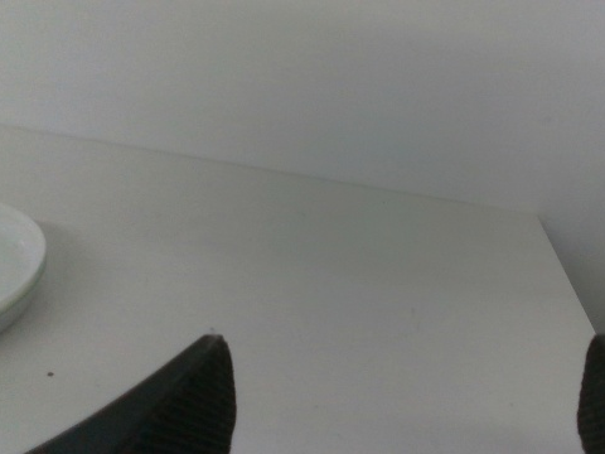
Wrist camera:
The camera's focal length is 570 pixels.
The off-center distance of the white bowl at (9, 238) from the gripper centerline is 28.7 centimeters to the left.
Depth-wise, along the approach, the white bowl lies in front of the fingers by 30.2 centimeters.
